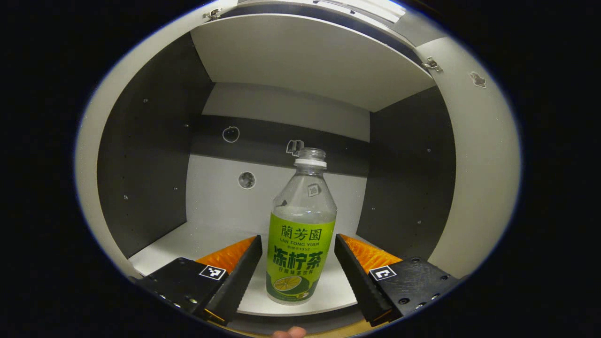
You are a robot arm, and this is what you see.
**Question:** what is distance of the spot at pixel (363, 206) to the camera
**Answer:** ~40.4 centimeters

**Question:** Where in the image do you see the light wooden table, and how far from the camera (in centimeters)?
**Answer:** I'd need a view that shows the light wooden table, and this one doesn't.

